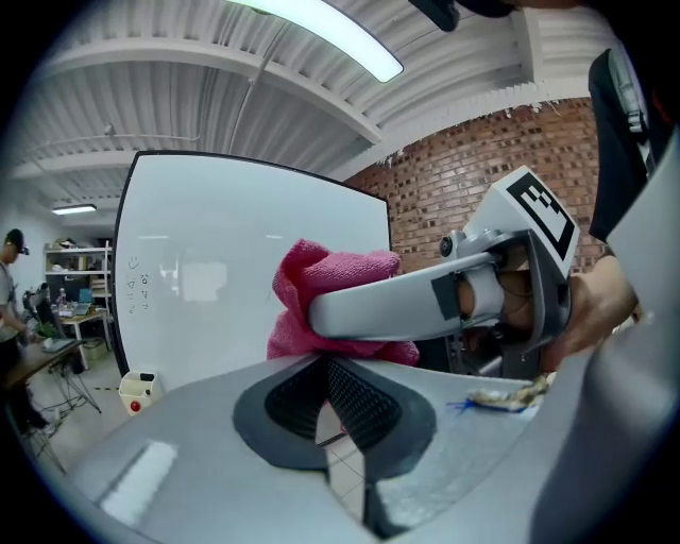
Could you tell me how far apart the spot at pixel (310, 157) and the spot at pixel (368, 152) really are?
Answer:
The estimated distance from the spot at pixel (368, 152) to the spot at pixel (310, 157) is 0.61 m.
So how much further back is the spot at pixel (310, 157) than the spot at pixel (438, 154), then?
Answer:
The distance from the camera to the spot at pixel (310, 157) minus the distance to the spot at pixel (438, 154) comes out to 0.43 m.
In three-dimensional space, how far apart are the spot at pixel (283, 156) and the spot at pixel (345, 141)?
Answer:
The spot at pixel (345, 141) lies at a distance from the spot at pixel (283, 156) of about 0.66 m.
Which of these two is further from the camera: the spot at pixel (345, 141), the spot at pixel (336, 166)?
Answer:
Of the two, the spot at pixel (345, 141) and the spot at pixel (336, 166), the farther is the spot at pixel (336, 166).
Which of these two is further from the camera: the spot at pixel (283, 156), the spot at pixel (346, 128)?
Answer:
Between the spot at pixel (346, 128) and the spot at pixel (283, 156), the one that lies farther from the camera is the spot at pixel (283, 156).
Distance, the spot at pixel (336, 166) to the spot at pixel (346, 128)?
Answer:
The spot at pixel (346, 128) lies at a distance from the spot at pixel (336, 166) of about 0.49 m.
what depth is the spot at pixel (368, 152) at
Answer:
In camera coordinates, the spot at pixel (368, 152) has a depth of 1.45 m.
